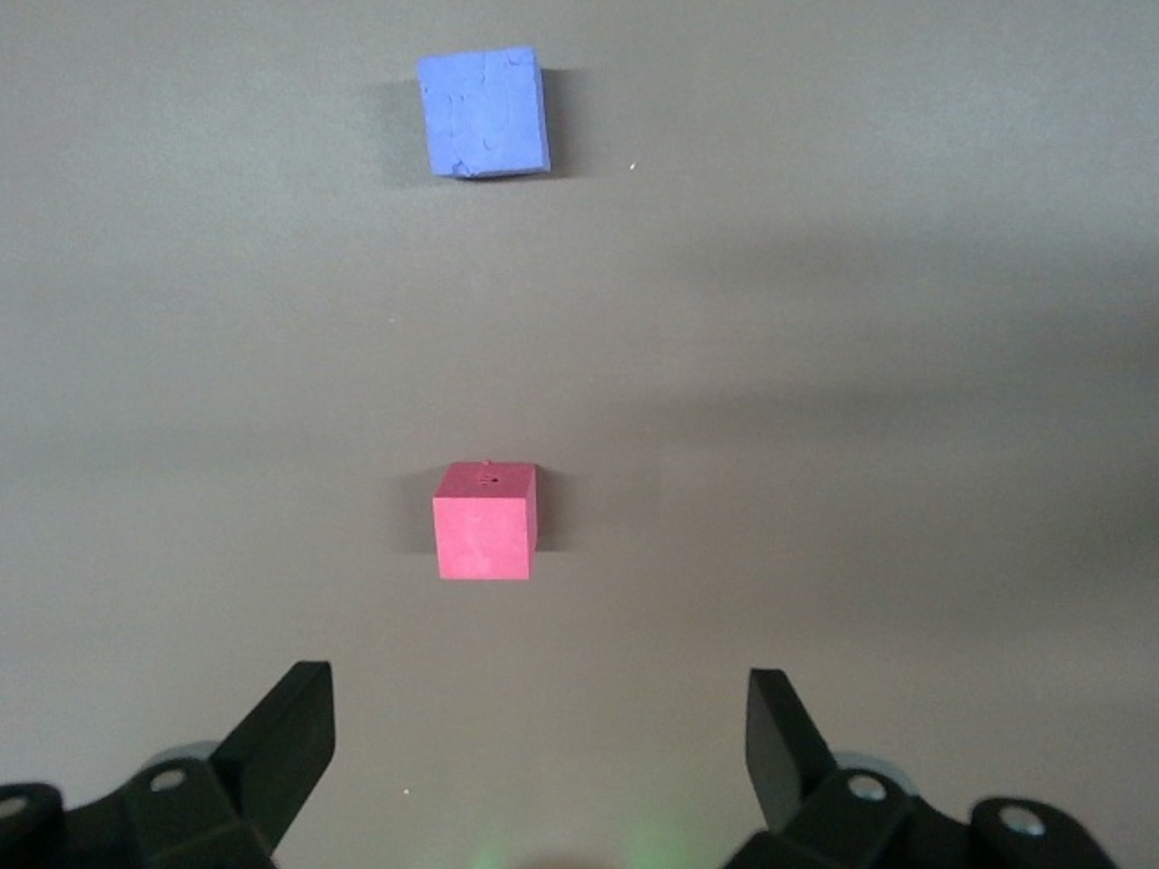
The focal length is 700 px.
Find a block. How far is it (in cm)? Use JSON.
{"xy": [480, 95], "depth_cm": 36.5}
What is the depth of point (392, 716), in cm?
57.0
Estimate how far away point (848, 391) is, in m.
0.473
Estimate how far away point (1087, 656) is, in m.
0.537
